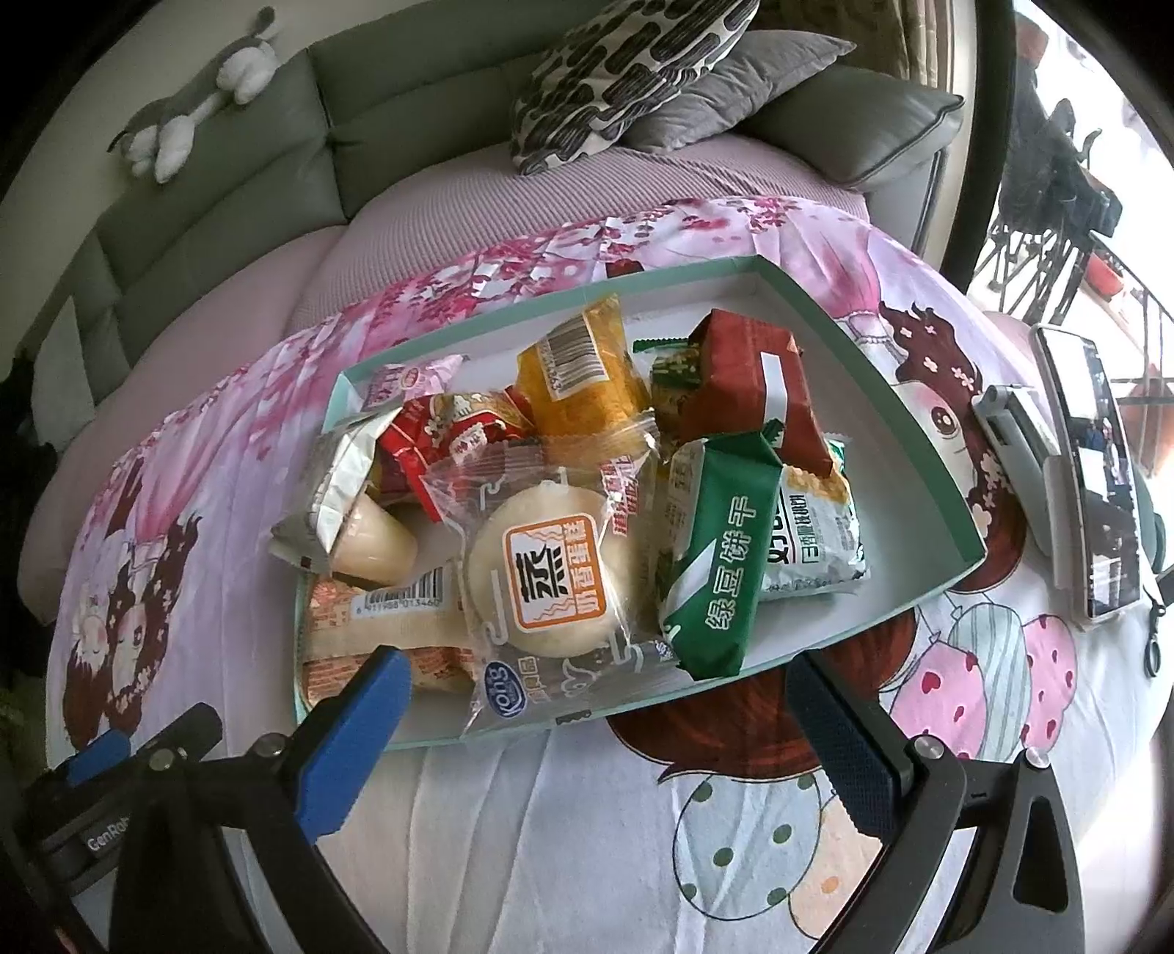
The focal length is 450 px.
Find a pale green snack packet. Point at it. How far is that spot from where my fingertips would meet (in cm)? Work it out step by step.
Where the fingertips would meet: pixel (598, 641), depth: about 12.9 cm
Pale green snack packet: pixel (723, 481), depth: about 12.0 cm
Ahead = object depth - fingertip depth = 12.0 - 12.9 = -0.9 cm
Right of the fingertips: about 3.4 cm
Down from the fingertips: about -4.6 cm
Straight-line distance = sqrt(ahead^2 + right^2 + down^2) = sqrt((-0.9)^2 + 3.4^2 + (-4.6)^2) = 5.8 cm
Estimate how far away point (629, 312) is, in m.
0.269
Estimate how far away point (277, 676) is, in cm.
18.5
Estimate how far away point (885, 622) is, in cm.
15.4
